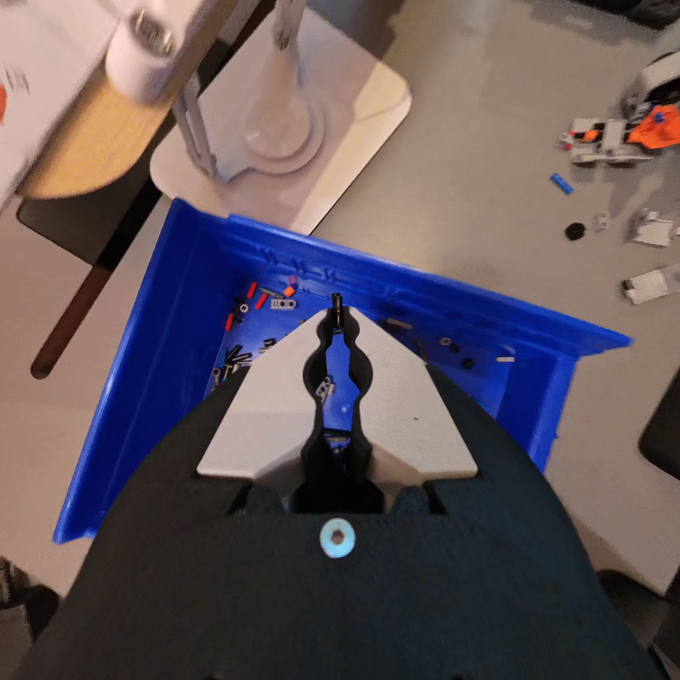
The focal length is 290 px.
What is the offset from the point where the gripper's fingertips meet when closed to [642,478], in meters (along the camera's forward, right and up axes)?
(0.104, 0.271, -0.140)

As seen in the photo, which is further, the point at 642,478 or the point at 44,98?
the point at 642,478

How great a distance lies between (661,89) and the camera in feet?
0.79

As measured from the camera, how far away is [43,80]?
9.4 cm

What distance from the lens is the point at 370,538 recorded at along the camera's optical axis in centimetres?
4.9

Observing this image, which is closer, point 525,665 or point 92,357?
point 525,665

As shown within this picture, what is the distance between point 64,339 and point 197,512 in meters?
0.32

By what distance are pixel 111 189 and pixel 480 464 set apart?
1.233ft

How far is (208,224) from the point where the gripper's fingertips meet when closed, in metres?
0.11

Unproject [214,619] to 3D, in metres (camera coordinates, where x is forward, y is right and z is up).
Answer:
(0.041, -0.018, -0.040)

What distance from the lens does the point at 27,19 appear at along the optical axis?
0.287 ft

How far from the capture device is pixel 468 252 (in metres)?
0.27

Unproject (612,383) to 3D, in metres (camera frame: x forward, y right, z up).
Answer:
(0.260, 0.248, -0.040)

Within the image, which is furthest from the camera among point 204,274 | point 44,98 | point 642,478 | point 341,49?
point 341,49

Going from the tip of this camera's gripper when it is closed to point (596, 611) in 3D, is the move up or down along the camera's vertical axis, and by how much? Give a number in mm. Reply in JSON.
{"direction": "down", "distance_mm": 58}

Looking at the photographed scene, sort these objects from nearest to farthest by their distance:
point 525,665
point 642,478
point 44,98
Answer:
point 525,665 → point 44,98 → point 642,478

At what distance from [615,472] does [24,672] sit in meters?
0.37

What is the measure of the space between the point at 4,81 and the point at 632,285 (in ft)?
1.33

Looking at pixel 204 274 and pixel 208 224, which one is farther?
pixel 204 274

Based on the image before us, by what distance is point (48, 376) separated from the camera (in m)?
0.27

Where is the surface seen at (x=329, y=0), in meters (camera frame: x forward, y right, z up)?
(0.282, -0.010, 0.335)

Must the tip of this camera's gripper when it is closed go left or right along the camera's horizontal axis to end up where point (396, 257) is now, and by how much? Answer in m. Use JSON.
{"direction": "right", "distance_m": 0.053}

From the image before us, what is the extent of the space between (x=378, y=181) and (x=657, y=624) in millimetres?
460

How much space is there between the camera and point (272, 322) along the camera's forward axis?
0.27 meters

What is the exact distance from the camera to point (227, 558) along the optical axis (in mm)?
47

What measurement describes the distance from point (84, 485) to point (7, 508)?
20.0 centimetres

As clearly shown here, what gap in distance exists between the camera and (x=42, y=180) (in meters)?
0.10
